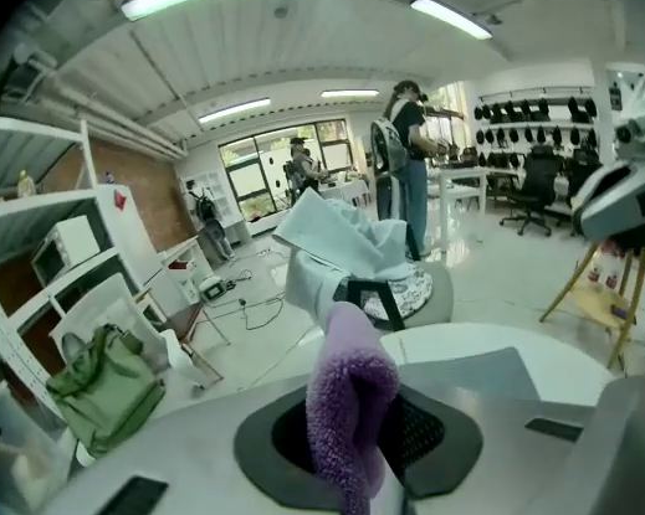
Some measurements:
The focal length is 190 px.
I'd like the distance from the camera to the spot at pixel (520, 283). 934 millimetres
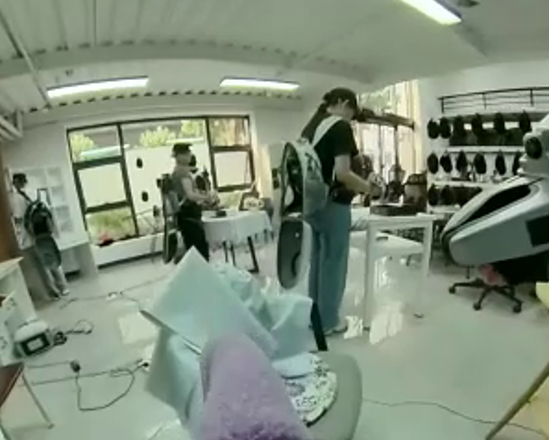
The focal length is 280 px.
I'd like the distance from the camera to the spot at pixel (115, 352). 1704 millimetres
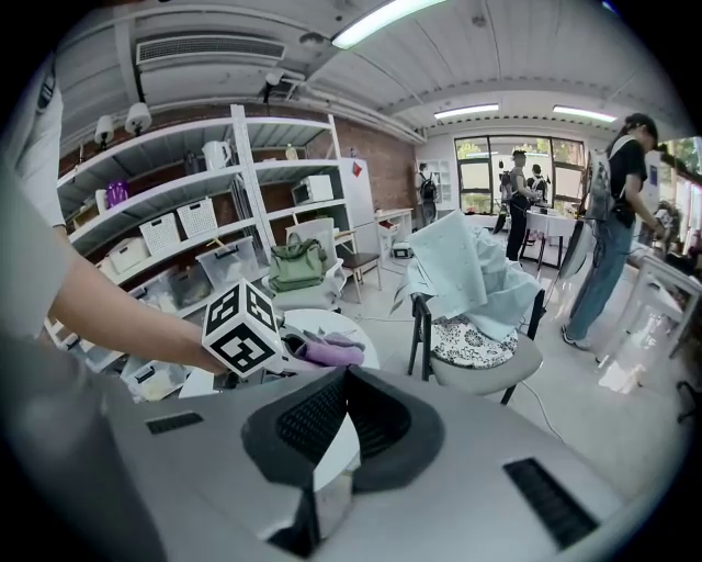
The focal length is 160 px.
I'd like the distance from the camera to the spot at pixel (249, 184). 1039 millimetres
